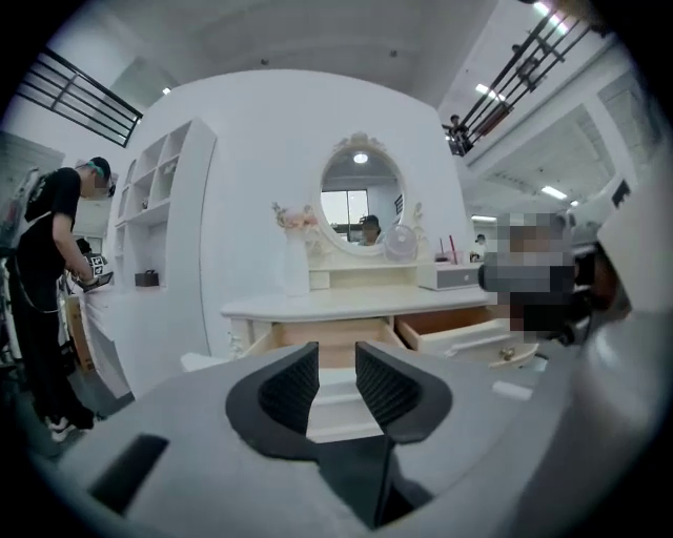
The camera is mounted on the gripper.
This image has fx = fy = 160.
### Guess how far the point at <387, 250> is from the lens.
688 millimetres.

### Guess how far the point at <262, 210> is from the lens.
825 millimetres.

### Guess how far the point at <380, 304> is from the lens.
402 millimetres.

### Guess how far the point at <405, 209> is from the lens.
781 millimetres.

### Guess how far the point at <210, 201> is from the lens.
840 millimetres.

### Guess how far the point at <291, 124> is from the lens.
807 millimetres.

